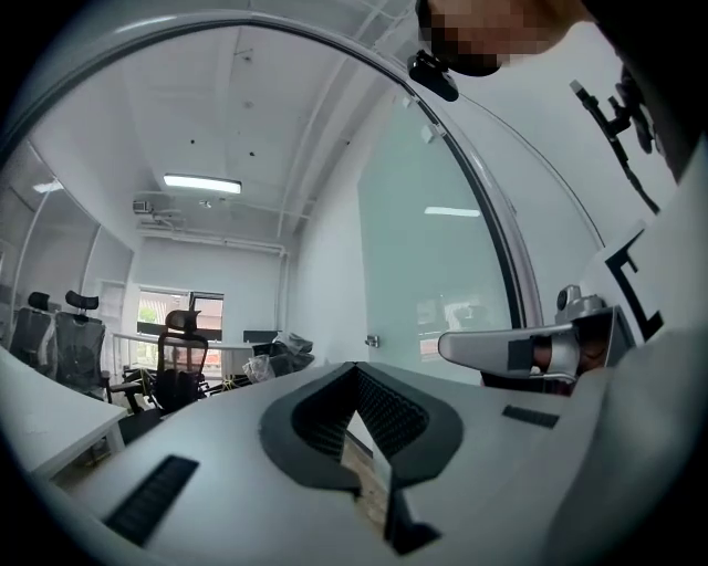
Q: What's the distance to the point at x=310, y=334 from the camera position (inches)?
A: Depth: 98.6 in.
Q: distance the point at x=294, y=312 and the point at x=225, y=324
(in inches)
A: Roughly 61.4 in.
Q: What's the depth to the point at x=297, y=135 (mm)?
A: The point at x=297, y=135 sits about 1950 mm away.
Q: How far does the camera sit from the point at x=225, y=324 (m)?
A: Somewhere near 2.995 m.
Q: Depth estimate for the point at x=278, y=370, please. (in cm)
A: 175.8 cm.
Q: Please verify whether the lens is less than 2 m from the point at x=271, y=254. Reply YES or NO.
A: NO
